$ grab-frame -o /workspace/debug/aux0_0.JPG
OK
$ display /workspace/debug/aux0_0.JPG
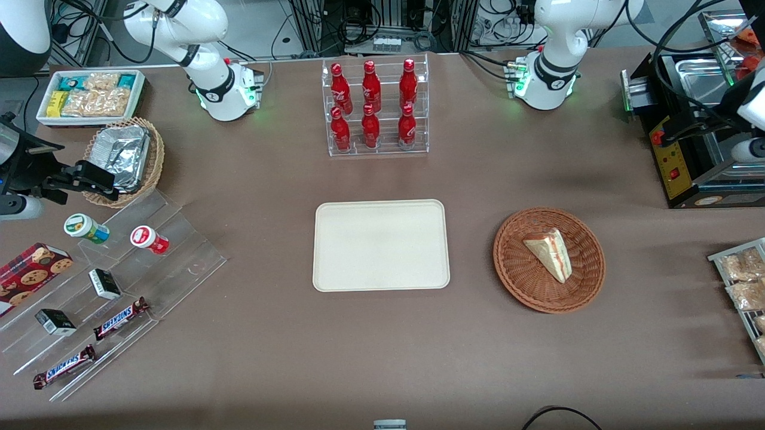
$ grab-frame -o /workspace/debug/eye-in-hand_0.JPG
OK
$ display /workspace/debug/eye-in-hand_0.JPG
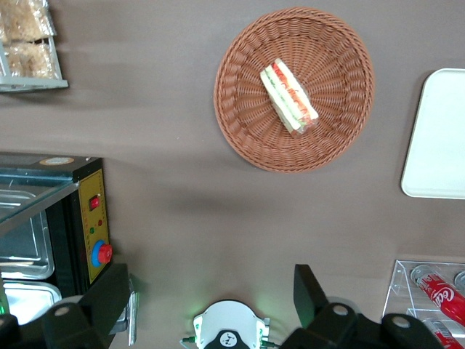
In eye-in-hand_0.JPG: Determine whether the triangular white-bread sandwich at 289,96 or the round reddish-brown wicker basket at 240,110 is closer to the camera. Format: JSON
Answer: {"estimate": "triangular white-bread sandwich"}
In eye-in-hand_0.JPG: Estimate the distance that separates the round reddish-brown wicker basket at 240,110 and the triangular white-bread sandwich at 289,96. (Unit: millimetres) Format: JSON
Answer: {"estimate_mm": 120}
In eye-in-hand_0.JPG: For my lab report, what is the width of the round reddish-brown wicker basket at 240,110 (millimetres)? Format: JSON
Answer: {"estimate_mm": 294}
